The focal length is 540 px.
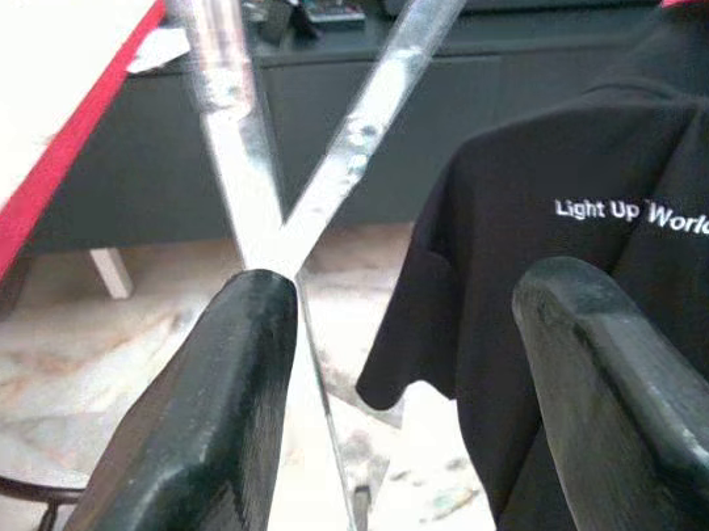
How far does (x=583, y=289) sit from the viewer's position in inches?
3.19

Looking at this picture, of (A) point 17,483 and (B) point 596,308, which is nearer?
(B) point 596,308

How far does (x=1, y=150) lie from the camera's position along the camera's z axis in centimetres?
32.1

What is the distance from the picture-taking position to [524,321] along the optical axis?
0.318 feet

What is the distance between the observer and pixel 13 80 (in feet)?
1.348

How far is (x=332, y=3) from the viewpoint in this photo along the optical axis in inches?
39.23

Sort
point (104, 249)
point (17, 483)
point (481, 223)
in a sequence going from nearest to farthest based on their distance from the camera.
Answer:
point (481, 223) → point (17, 483) → point (104, 249)

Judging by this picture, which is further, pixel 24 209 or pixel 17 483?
pixel 17 483

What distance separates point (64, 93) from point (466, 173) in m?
0.301

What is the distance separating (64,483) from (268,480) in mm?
991

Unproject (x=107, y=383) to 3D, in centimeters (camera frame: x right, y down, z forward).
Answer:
(-47.3, 22.5, 103.6)

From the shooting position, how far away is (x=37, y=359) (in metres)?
1.074

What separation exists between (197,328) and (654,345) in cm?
6.0

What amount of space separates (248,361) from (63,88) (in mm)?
413

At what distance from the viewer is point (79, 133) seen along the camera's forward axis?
0.368 meters

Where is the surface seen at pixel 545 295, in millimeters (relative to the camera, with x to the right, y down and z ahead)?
(31, 5, 87)

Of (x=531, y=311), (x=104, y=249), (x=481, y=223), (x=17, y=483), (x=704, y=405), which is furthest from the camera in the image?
(x=104, y=249)

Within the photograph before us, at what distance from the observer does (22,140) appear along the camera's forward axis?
330mm

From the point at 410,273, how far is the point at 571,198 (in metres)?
0.174

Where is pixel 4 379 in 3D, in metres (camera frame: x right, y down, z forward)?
(-0.667, 0.218, 1.038)

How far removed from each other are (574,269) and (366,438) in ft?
2.999

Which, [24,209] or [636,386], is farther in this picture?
[24,209]

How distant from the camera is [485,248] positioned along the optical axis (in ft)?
1.323
